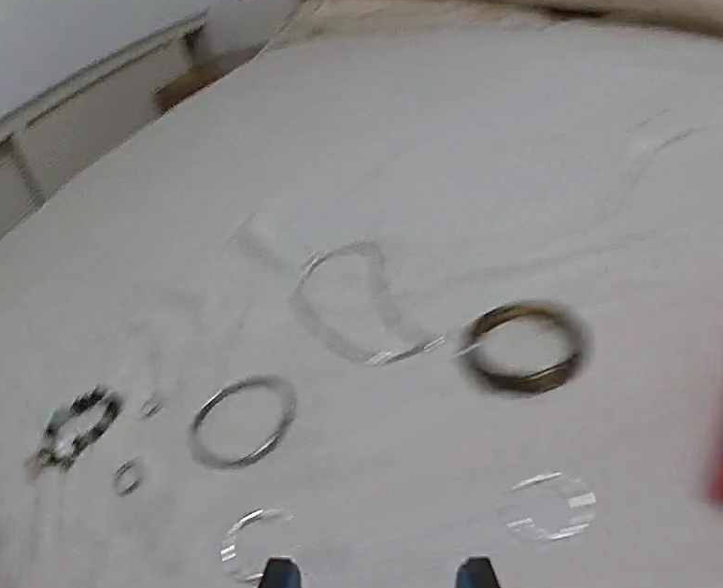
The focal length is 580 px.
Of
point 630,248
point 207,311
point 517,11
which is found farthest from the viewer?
point 517,11

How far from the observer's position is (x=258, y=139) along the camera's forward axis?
31.00 inches

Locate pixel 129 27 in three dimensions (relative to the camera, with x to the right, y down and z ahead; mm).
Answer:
(-750, -919, 1651)

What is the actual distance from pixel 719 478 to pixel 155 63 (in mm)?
2002

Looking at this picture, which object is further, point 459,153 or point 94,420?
point 459,153

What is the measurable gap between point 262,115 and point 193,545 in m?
0.754

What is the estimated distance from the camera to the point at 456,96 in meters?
0.764

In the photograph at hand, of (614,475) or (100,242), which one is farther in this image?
(100,242)

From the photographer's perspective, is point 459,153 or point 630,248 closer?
point 630,248

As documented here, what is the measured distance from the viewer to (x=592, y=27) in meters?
1.077

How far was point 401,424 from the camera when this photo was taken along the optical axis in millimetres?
309

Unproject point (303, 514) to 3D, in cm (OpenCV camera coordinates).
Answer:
(-3.0, 11.0, 27.4)

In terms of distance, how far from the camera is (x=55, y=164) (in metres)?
1.494

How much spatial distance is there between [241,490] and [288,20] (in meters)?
1.439

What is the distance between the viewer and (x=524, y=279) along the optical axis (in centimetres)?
39.2

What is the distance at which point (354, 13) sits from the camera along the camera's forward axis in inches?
52.63

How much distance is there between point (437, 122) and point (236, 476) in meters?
0.518

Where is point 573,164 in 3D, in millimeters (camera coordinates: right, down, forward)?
(204, -135, 532)

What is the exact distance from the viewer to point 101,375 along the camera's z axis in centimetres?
41.6

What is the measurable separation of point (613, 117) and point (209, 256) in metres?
0.484

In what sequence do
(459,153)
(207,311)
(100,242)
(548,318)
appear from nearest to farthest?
(548,318)
(207,311)
(459,153)
(100,242)

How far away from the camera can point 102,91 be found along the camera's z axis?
5.281 feet

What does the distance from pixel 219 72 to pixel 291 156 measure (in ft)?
4.074
